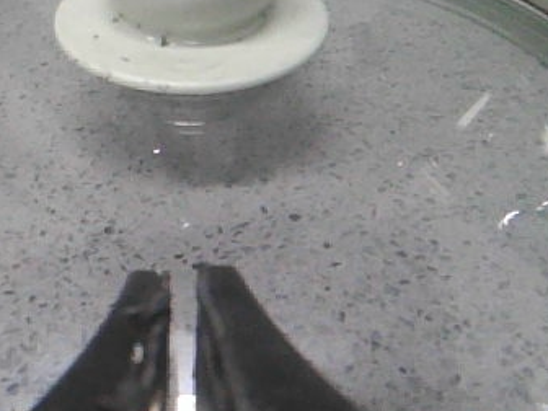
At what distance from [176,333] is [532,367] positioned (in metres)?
0.07

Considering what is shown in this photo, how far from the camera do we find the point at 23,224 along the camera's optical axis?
0.627 ft

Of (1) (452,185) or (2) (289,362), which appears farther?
(1) (452,185)

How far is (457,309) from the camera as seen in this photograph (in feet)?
0.59

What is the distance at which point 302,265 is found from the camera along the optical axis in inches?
7.37

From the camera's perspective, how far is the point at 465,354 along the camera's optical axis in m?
0.17

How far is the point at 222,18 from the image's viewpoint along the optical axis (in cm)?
18.2

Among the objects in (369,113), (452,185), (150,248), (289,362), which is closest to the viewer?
(289,362)

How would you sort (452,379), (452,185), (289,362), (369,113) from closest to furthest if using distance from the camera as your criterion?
(289,362) → (452,379) → (452,185) → (369,113)

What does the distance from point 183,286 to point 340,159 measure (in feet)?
0.20

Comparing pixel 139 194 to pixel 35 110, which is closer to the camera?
pixel 139 194

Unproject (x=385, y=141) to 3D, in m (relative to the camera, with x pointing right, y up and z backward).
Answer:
(0.031, 0.018, -0.227)

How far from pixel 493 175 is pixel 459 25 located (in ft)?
0.28

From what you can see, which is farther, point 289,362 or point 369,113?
point 369,113

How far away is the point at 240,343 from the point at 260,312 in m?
0.01

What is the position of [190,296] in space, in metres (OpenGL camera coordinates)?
(-0.018, -0.020, -0.177)

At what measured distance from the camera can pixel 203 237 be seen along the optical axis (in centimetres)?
19.2

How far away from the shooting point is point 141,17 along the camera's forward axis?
18.4 cm

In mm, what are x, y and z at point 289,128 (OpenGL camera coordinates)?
(4, 22, -229)

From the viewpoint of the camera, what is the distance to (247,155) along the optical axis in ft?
0.72

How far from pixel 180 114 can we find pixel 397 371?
0.10 metres

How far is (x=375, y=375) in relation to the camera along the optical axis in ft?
0.54

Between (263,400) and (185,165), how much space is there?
139 millimetres
